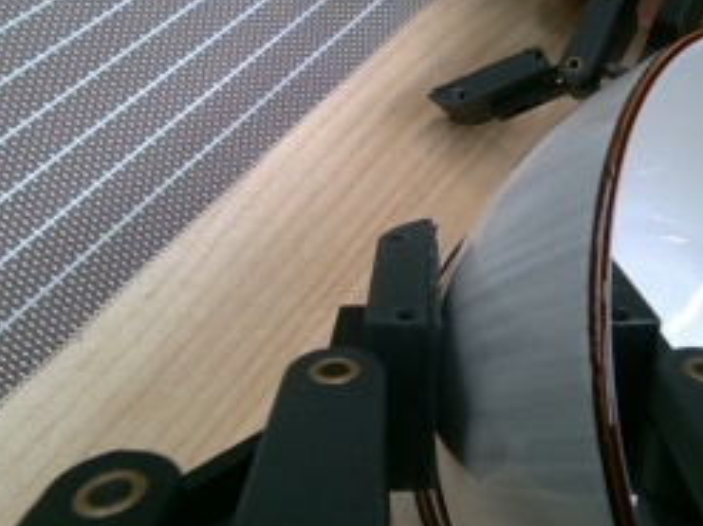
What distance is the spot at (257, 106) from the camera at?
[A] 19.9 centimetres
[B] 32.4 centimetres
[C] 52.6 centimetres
[A] 19.9 centimetres
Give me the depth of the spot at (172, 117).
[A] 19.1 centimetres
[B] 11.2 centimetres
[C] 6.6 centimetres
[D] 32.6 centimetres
[A] 19.1 centimetres
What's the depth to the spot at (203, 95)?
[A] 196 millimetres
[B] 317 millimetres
[A] 196 millimetres
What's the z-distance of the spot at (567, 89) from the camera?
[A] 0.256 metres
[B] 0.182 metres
[B] 0.182 metres
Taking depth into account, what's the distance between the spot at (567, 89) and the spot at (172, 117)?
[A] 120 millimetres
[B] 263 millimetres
[A] 120 millimetres
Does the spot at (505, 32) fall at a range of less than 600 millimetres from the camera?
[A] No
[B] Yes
[B] Yes
